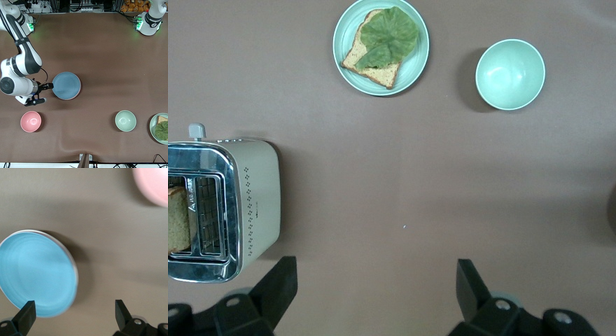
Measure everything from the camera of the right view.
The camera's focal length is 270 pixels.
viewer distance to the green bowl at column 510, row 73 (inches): 22.2
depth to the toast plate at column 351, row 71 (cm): 56.6
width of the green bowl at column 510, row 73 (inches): 5.3
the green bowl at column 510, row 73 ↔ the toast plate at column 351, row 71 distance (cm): 33.1
